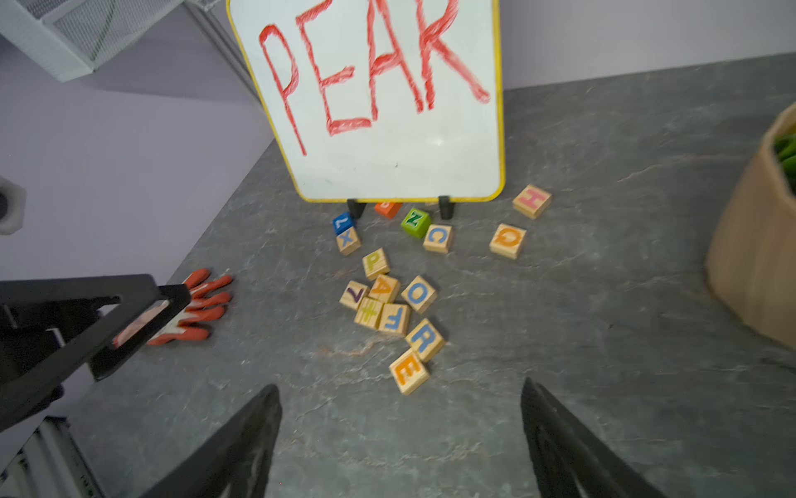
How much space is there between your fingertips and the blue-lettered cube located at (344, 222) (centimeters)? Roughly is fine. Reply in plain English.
The separation between the fingertips and the blue-lettered cube located at (344, 222) measures 35 cm.
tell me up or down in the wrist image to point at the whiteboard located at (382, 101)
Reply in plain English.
Going by the hand-eye camera, the hand must shift toward the whiteboard located at (382, 101) up.
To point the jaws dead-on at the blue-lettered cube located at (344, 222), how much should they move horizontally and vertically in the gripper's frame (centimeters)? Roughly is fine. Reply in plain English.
The sideways and vertical offset from the gripper's axis to the blue-lettered cube located at (344, 222) is 9 cm to the left and 8 cm down.
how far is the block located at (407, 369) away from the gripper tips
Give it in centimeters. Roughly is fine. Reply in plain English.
Distance from the fingertips to the block located at (407, 369): 20 cm.
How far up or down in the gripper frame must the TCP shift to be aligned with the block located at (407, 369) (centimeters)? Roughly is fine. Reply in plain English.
The gripper's vertical error to the block located at (407, 369), expressed in its own frame, is 15 cm down.
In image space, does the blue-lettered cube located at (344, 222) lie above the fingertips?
Yes.
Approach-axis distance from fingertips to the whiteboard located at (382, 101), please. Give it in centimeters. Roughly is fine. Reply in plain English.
The whiteboard located at (382, 101) lies ahead of the gripper tips, along the gripper axis, by 31 cm.
